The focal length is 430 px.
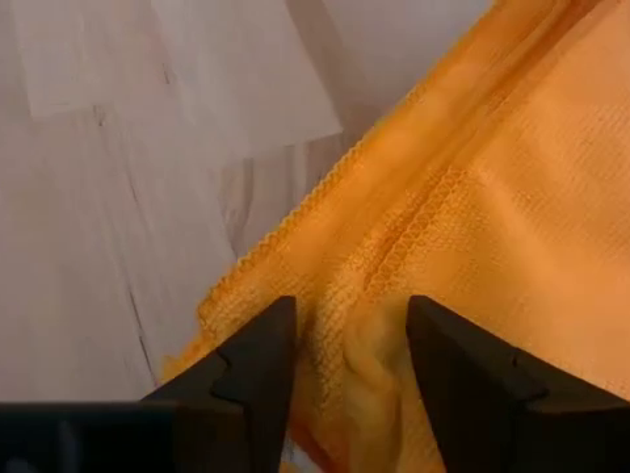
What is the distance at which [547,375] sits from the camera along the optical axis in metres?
0.066

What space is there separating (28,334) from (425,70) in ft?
0.478

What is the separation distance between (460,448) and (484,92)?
0.339 feet

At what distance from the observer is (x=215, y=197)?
0.126 metres

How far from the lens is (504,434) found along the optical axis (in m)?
0.062

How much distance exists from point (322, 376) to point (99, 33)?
0.436ft

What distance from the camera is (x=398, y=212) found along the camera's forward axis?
0.115 metres

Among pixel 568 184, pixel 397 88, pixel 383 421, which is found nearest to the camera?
pixel 383 421

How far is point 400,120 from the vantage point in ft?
0.414

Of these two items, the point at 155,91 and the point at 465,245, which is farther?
the point at 155,91

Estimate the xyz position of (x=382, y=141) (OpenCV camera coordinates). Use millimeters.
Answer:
(20, -27, 123)

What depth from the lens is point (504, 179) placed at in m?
0.117

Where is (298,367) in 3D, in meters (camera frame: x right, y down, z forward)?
(-0.004, 0.032, 0.104)

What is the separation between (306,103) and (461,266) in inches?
2.84

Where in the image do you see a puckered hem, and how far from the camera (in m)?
(364, 284), 0.108 m

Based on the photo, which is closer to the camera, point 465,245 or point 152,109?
point 465,245

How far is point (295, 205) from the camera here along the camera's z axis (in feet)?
0.416

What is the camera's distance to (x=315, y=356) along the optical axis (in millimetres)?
103
